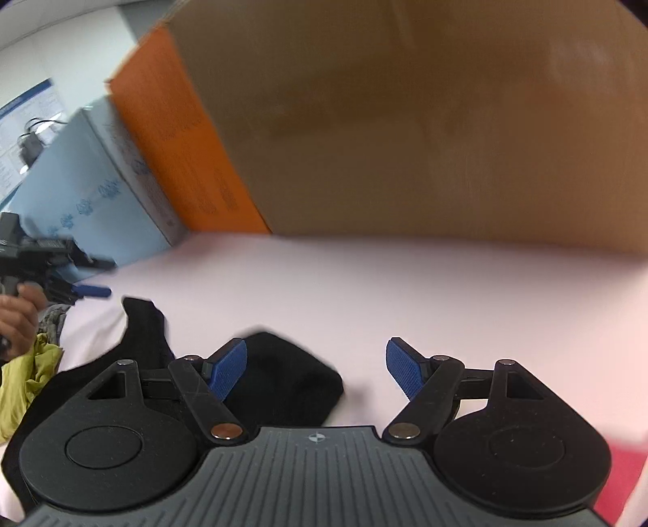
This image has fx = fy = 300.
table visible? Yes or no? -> Yes
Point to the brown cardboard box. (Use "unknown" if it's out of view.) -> (425, 121)
